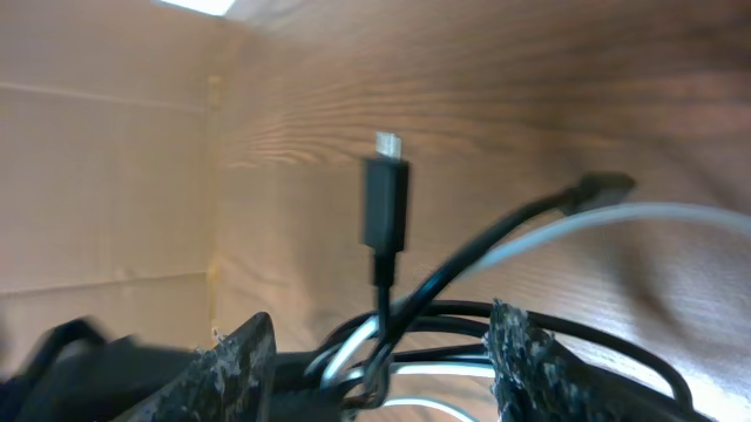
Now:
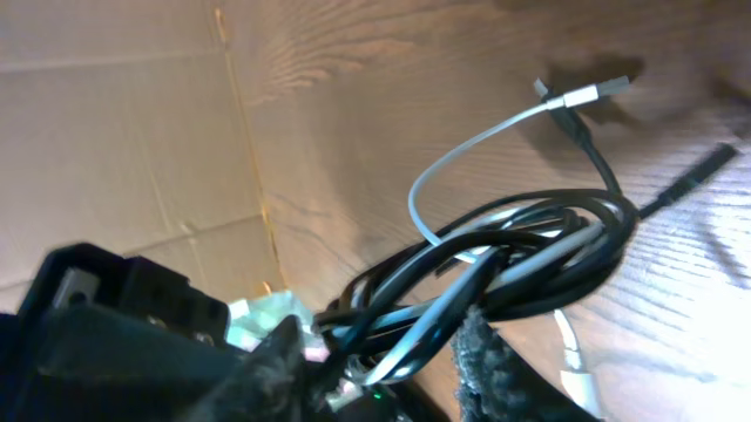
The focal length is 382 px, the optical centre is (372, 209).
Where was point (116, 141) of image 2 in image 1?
[76, 173]
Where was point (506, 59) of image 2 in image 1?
[477, 184]
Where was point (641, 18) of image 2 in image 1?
[575, 180]
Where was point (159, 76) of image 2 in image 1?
[140, 122]
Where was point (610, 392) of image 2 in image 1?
out of view
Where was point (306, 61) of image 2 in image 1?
[297, 143]
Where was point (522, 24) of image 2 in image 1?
[493, 162]
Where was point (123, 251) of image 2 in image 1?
[44, 288]
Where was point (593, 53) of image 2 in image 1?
[542, 195]
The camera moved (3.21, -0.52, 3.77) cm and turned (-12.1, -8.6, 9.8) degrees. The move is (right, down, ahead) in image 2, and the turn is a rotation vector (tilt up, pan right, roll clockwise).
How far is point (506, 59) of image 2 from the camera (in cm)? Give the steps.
In image 1: (477, 184)
Lens distortion: small
Without the rotation = (477, 184) rotated by (12.1, 8.6, -9.8) degrees = (534, 72)
Disparity in x = 534 - 506 = 28 px
Pixels from centre = 534 - 372 = 162 px
Depth = (focal length * move right - pixels from centre * move ahead) / disparity = (382 * 3.21 - 162 * 3.77) / 28 = (1226.22 - 610.74) / 28 = 615.48 / 28 = 22.0 cm
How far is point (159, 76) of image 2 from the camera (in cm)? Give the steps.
In image 1: (140, 122)
Lens distortion: small
Without the rotation = (140, 122) rotated by (12.1, 8.6, -9.8) degrees = (184, 79)
Disparity in x = 184 - 159 = 25 px
Pixels from centre = 184 - 372 = -188 px
Depth = (focal length * move right - pixels from centre * move ahead) / disparity = (382 * 3.21 - (-188) * 3.77) / 25 = (1226.22 - (-708.76)) / 25 = 1934.98 / 25 = 77.4 cm
